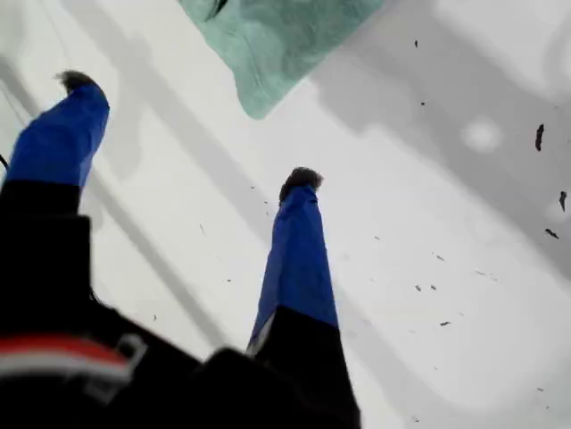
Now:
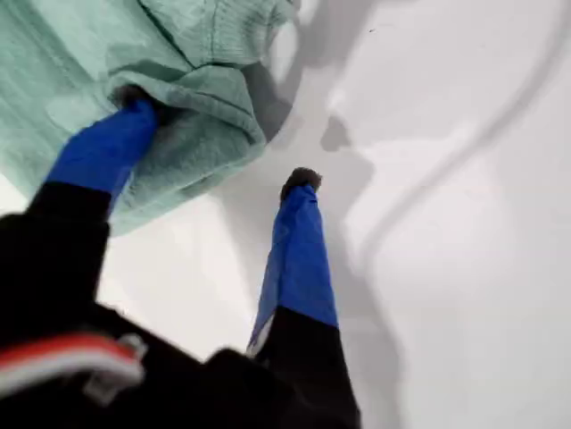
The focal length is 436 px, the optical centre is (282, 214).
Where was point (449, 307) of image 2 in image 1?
out of view
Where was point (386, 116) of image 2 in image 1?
out of view
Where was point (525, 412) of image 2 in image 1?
out of view
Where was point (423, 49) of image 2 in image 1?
out of view
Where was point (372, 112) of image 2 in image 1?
out of view
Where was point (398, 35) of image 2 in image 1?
out of view
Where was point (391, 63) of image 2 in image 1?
out of view
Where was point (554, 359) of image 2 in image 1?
out of view
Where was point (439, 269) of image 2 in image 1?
out of view
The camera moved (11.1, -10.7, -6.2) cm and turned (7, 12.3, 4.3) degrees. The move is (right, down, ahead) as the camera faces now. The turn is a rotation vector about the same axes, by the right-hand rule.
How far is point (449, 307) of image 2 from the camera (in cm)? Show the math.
In image 1: out of view, so can't triangulate
Depth by eye ≈ 19.6 cm
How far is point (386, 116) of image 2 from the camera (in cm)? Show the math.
In image 1: out of view, so can't triangulate
Depth by eye ≈ 17.0 cm
